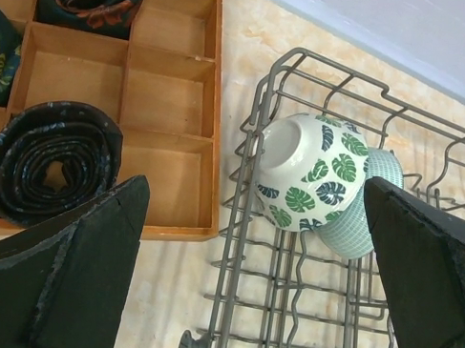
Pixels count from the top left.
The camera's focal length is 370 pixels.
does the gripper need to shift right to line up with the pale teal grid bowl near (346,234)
yes
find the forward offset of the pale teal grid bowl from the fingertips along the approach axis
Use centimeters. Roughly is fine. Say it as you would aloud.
six centimetres
